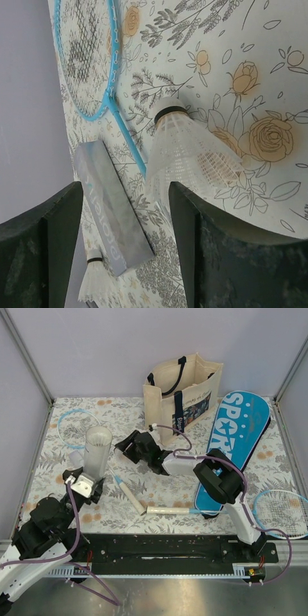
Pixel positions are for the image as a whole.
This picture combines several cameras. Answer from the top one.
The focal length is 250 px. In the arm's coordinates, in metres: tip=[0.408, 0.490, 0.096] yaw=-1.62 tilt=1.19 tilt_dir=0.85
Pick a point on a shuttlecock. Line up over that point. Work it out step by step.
Shuttlecock: at (188, 151)
Where the gripper would land: (217, 170)
Offset right in the picture ~ 0.004 m
Offset up in the picture ~ 0.019 m
Picture right, in the arm's axes = (cos(yaw), sin(yaw)) = (cos(-1.62), sin(-1.62)) = (-0.049, -0.999)
Picture up, in the arm's axes = (-sin(yaw), cos(yaw)) = (0.999, -0.049)
Move = offset right * picture right + offset up * picture up = 0.004 * (-0.049, -0.999) + 0.019 * (0.999, -0.049) = (0.019, -0.005) m
Target = tip + move = (0.408, 0.490) + (0.019, -0.005) = (0.427, 0.485) m
Distance to move = sqrt(0.019**2 + (-0.005)**2) = 0.01965 m
Lined up to begin with (within 0.02 m)? 0.01965 < 0.02, so yes
